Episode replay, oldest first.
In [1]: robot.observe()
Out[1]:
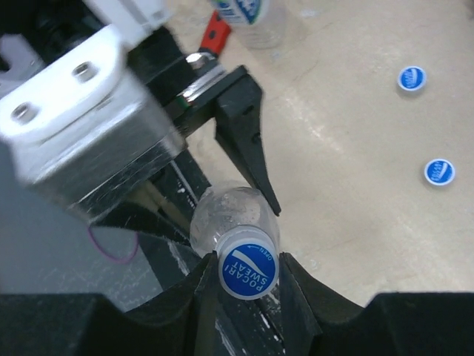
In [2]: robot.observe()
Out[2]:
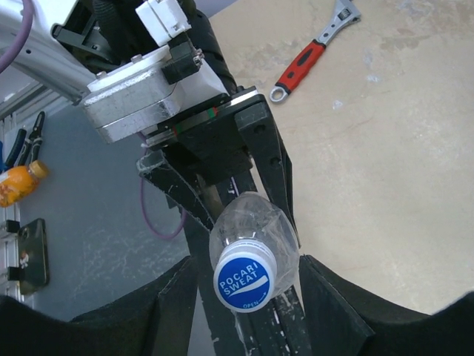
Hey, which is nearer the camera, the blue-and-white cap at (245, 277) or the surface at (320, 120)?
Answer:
blue-and-white cap at (245, 277)
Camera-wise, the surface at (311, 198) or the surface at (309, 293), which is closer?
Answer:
surface at (309, 293)
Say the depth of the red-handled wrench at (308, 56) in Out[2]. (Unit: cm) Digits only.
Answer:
56.4
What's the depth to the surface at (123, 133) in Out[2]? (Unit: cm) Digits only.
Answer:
16.0
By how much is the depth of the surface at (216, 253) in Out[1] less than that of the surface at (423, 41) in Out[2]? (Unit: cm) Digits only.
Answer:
35.9
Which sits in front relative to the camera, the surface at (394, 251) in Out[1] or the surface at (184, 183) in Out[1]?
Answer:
surface at (394, 251) in Out[1]
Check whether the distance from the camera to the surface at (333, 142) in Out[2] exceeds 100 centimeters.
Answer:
No.
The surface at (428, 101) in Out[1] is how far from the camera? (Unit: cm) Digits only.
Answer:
35.3
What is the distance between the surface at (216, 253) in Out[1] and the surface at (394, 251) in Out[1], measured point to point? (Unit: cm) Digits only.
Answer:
28.6
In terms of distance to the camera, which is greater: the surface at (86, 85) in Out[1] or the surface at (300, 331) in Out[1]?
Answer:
surface at (86, 85) in Out[1]
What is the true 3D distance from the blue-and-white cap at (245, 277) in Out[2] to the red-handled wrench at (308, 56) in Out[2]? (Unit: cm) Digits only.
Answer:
51.2
